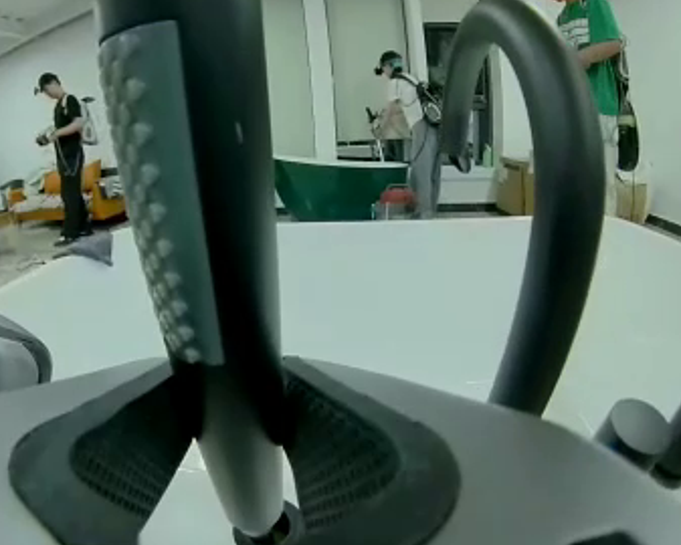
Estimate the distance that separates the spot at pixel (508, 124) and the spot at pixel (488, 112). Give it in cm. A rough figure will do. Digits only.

30

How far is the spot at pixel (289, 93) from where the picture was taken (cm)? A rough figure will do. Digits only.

287

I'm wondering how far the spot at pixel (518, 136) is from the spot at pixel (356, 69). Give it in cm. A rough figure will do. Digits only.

183

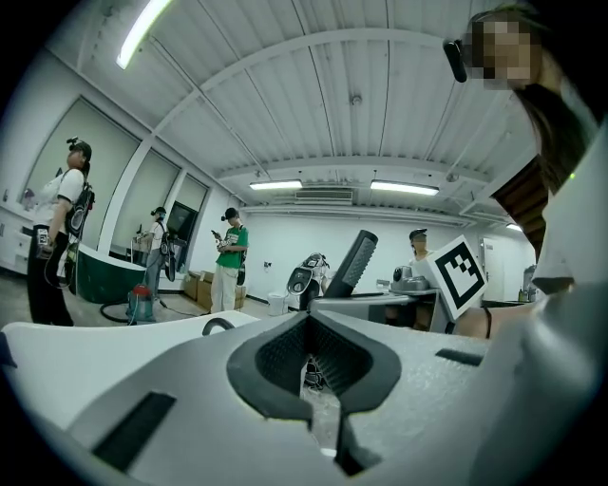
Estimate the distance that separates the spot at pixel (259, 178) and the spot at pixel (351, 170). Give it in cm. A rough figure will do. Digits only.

211

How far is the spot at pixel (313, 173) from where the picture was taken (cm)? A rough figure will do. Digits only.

281

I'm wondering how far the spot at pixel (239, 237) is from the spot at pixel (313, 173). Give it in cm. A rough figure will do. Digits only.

195

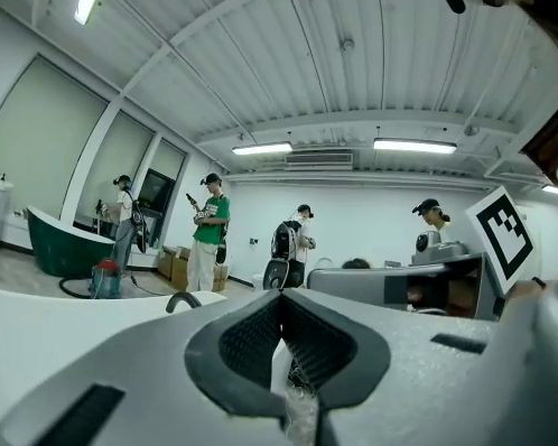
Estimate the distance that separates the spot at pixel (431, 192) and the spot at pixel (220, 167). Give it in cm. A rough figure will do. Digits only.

511

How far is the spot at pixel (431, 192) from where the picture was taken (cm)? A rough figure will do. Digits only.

278

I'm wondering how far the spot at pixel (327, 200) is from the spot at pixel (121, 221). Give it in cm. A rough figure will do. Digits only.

386

